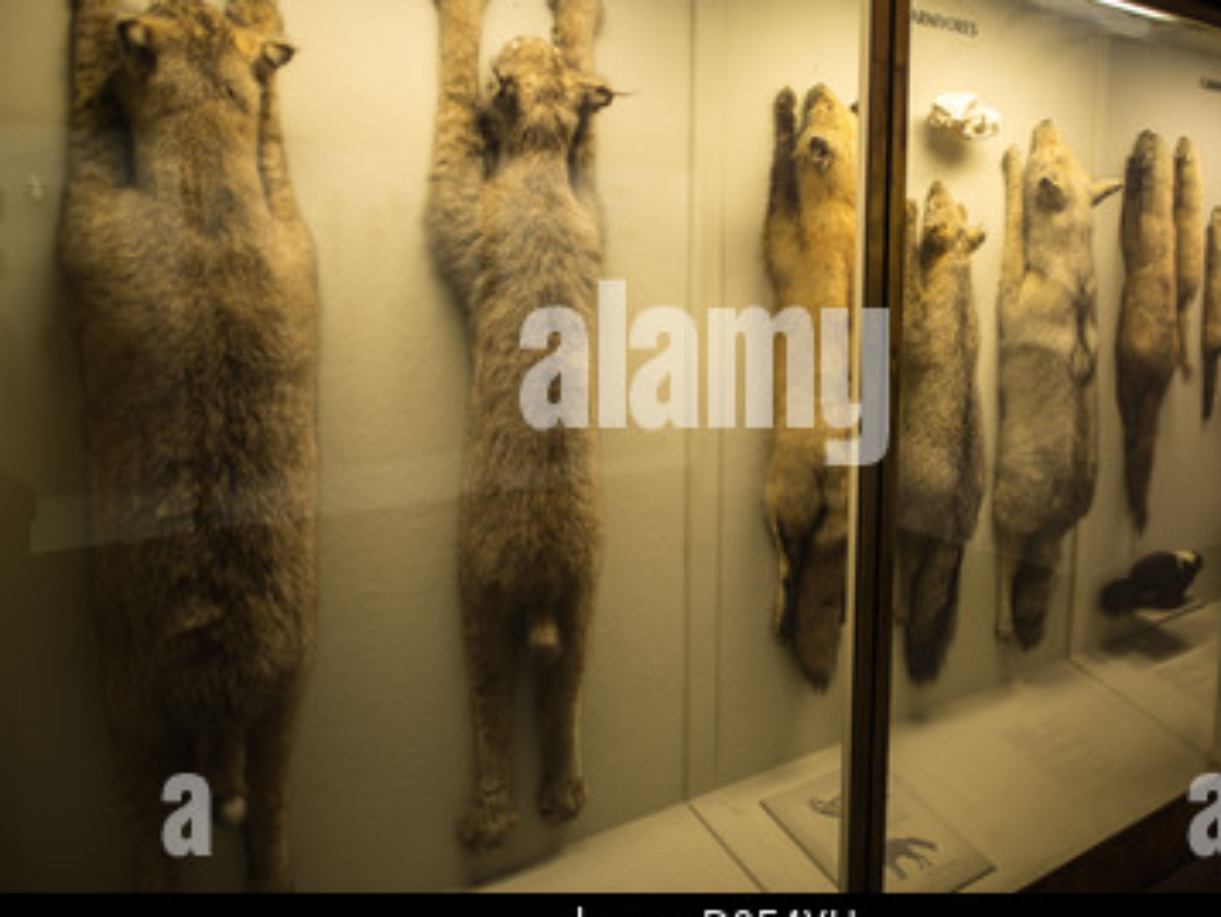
Seen from the camera, of the glass display case @ (1068,408) and the mounted fur specimen @ (196,398) the further one is the glass display case.
For the mounted fur specimen @ (196,398), the width is twenty-eight centimetres.
Measured end to end, the mounted fur specimen @ (196,398) is approximately one hundred eleven centimetres.
From the glass display case @ (1068,408) to the mounted fur specimen @ (196,398) it is one hundred sixty-four centimetres.
